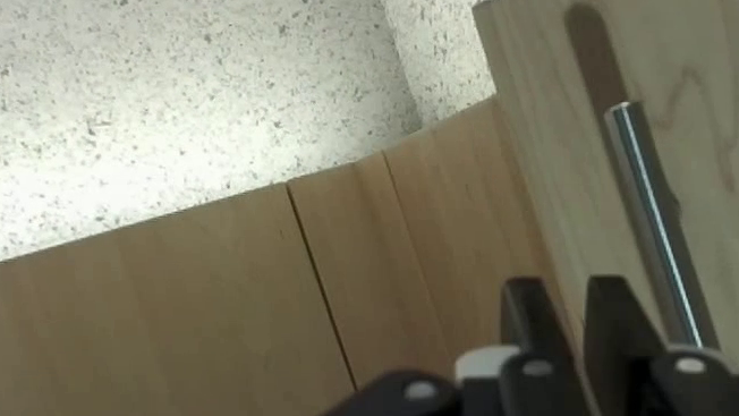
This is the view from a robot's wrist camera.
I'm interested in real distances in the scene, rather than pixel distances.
Operator: Tell me the distance between the point at (240,177) and the point at (40,56).
Robot: 260 millimetres
Operator: What's the additional depth of the point at (240,177) compared with the point at (192,393)?
Robot: 362 millimetres
Operator: Report the depth value at the point at (40,56).
Robot: 970 millimetres
Operator: Which of these two is further from the camera: the point at (389,347), the point at (321,49)?
Robot: The point at (321,49)
